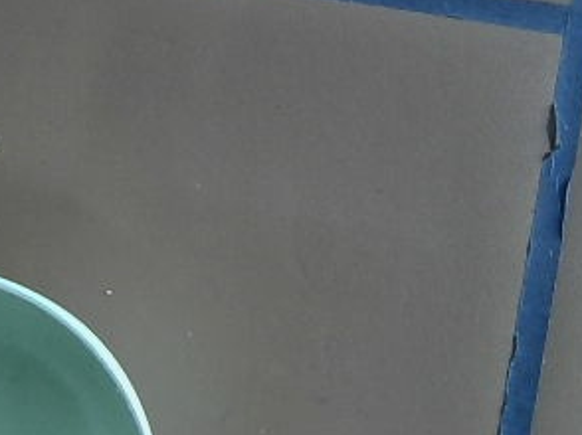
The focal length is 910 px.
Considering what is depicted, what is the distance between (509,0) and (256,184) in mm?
103

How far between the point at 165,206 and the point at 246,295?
0.040 m

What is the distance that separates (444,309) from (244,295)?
0.065 meters

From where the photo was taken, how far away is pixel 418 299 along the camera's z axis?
309mm

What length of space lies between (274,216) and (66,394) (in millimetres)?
89

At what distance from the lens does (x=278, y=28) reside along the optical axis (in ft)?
1.005

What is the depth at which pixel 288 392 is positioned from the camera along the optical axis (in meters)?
0.310

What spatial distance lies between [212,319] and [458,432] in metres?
0.087

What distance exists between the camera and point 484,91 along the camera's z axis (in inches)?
12.07

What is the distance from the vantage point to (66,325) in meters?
0.254

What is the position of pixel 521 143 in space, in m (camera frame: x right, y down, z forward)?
(0.075, -0.025, 0.307)

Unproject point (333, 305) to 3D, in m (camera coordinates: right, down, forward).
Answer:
(0.014, 0.029, 0.309)

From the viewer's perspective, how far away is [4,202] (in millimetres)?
309

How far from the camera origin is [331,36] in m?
0.306

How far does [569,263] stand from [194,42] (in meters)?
0.142

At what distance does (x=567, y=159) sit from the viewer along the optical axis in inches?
12.10

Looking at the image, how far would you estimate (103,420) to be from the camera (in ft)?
0.950

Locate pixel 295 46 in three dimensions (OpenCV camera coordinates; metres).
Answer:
(0.002, -0.058, 0.306)
